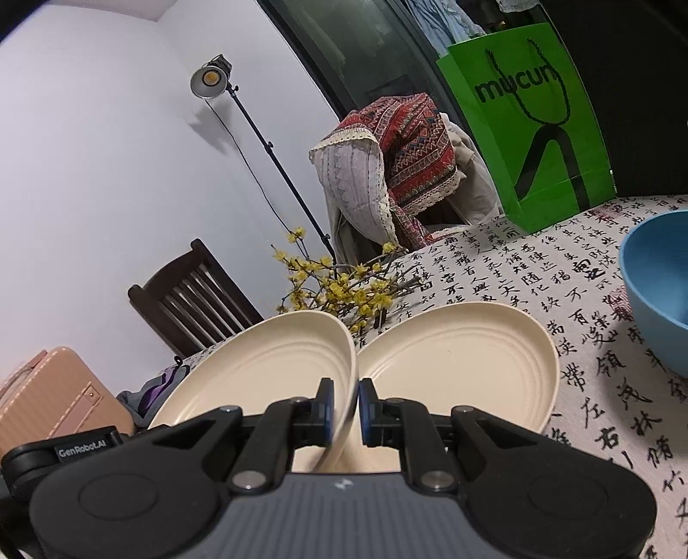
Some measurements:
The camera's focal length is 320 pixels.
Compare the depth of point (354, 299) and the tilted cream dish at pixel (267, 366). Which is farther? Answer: Point (354, 299).
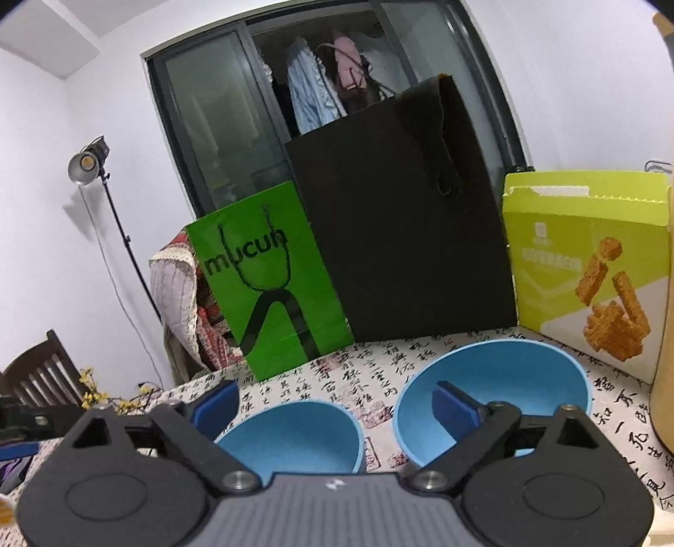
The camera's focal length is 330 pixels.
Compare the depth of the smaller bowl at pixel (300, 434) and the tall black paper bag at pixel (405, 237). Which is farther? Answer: The tall black paper bag.
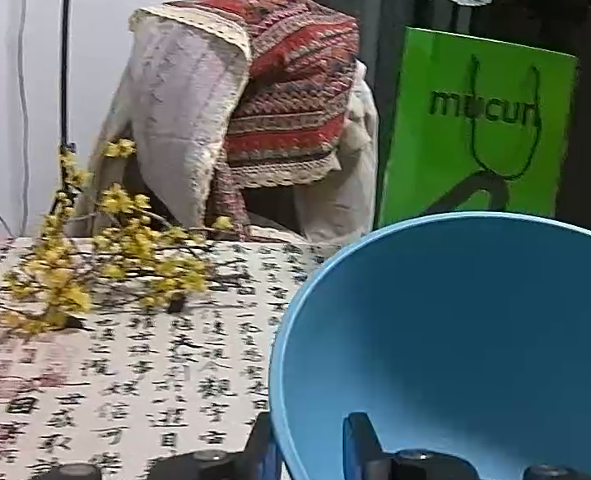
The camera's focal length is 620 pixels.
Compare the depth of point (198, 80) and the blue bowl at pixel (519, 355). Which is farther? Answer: Point (198, 80).
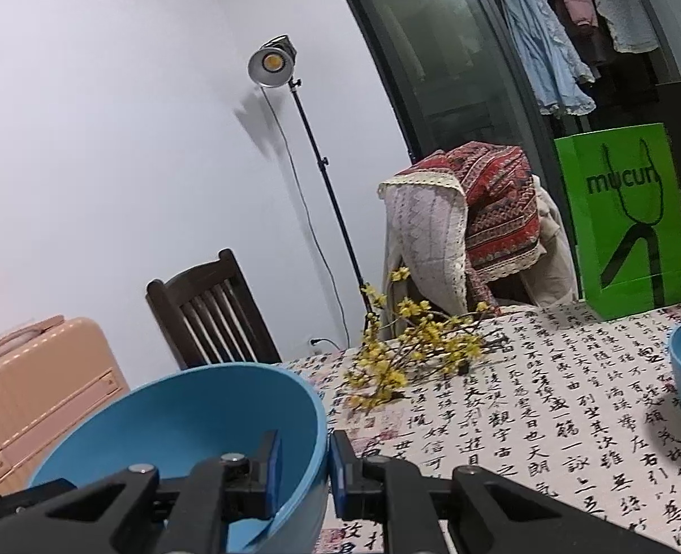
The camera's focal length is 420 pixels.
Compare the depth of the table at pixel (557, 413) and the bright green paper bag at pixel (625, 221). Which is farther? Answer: The bright green paper bag.
